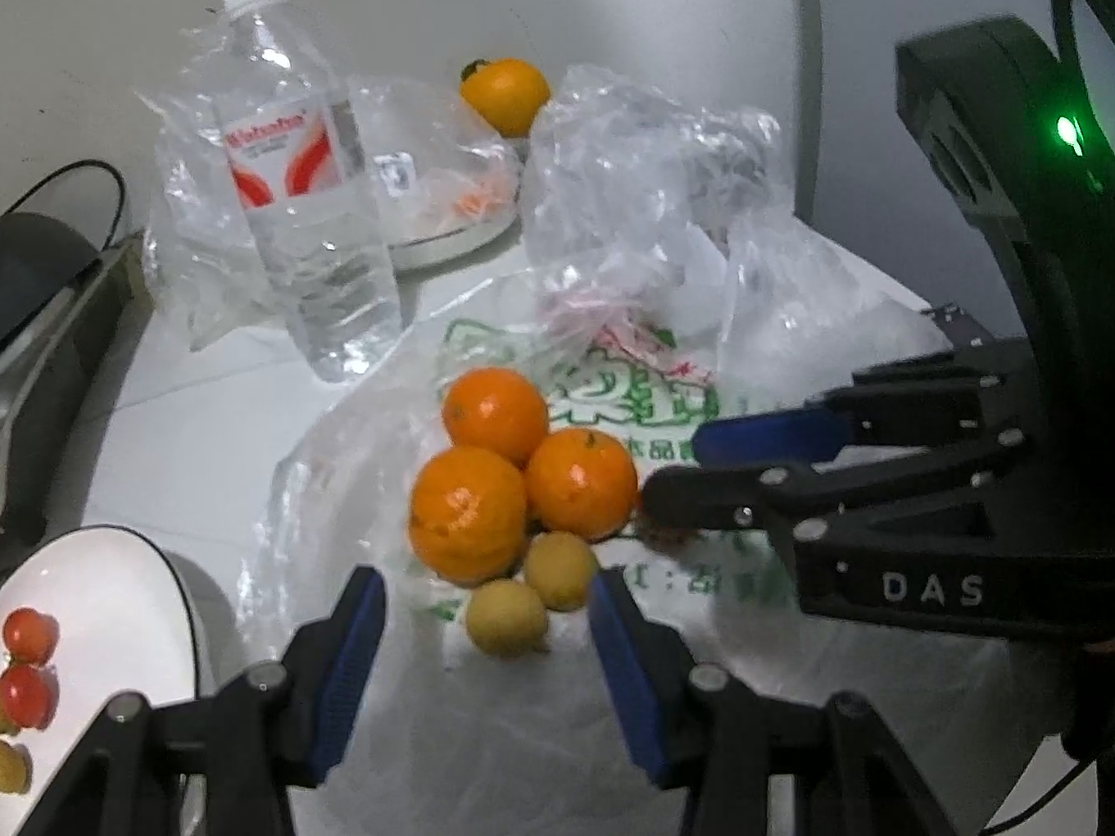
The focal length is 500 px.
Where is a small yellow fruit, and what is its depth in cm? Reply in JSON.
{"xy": [507, 623], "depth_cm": 14.3}
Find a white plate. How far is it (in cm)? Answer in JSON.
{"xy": [111, 590], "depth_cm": 17.3}
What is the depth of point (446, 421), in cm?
19.0
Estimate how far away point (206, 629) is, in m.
0.174
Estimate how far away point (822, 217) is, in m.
0.465
